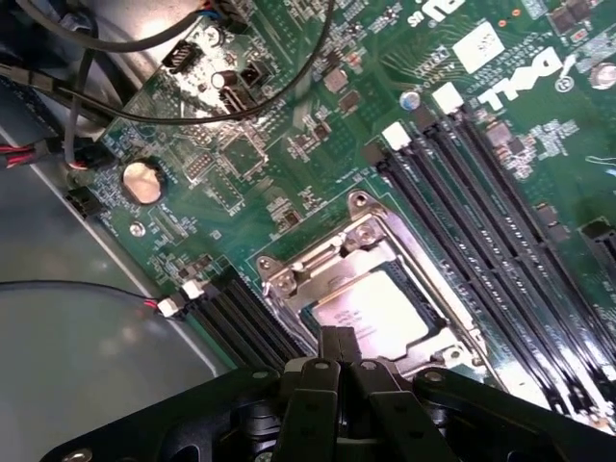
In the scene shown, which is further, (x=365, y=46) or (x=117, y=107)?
(x=117, y=107)

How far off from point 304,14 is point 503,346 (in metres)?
0.164

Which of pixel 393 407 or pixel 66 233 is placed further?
pixel 66 233

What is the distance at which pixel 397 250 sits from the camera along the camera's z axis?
161 mm

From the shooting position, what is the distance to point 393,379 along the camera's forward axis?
10.3 cm

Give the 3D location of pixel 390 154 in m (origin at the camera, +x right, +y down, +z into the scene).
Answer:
(0.030, -0.029, 0.138)

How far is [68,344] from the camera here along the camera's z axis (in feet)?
0.520

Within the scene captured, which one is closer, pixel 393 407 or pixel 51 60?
pixel 393 407

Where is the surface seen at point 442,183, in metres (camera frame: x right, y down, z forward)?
(0.053, -0.020, 0.148)

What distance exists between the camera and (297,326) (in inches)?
7.49

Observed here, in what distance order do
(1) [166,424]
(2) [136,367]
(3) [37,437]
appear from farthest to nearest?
(2) [136,367] → (3) [37,437] → (1) [166,424]

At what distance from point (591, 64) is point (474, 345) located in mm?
119

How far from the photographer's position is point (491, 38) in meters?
0.129

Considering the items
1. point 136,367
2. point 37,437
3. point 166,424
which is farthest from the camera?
point 136,367

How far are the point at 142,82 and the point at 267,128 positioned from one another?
72 millimetres

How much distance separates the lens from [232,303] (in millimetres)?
192

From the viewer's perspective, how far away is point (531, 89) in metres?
0.132

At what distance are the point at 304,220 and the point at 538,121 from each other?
98 millimetres

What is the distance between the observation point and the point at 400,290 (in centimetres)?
16.4

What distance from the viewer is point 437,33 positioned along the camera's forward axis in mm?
132

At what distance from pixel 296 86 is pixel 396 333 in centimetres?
11.6

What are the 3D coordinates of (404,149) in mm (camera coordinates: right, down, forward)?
(35, -31, 136)

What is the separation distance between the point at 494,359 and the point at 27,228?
0.222 meters
